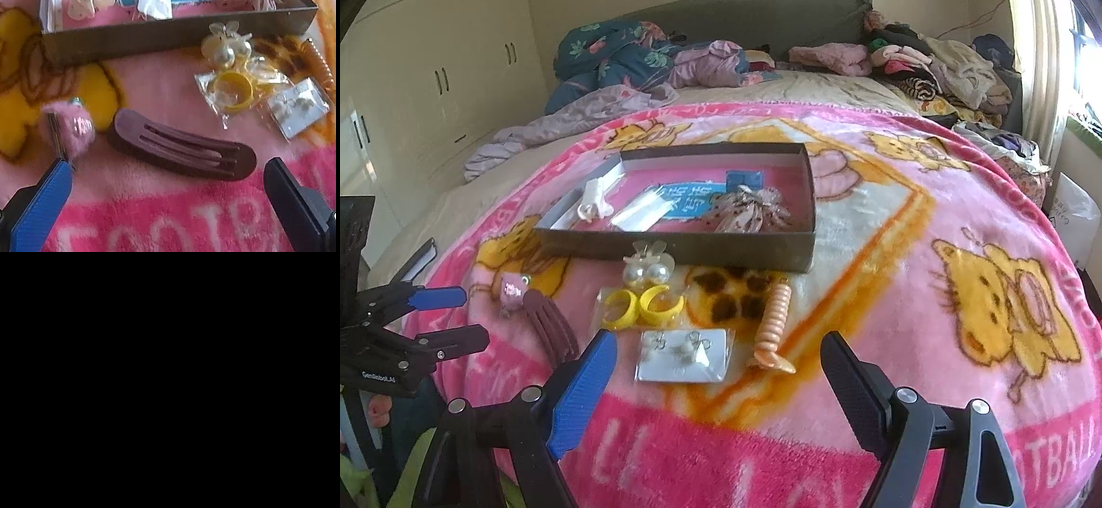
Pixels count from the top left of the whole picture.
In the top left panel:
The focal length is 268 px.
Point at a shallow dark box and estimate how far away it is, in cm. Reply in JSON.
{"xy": [175, 35], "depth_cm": 23.2}
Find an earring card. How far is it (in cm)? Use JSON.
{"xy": [296, 107], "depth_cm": 22.1}
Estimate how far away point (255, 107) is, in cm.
22.5
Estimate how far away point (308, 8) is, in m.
0.263
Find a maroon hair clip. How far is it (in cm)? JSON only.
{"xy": [180, 148], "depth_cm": 18.8}
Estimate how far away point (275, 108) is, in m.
0.219
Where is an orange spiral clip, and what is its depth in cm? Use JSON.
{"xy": [322, 68], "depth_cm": 25.2}
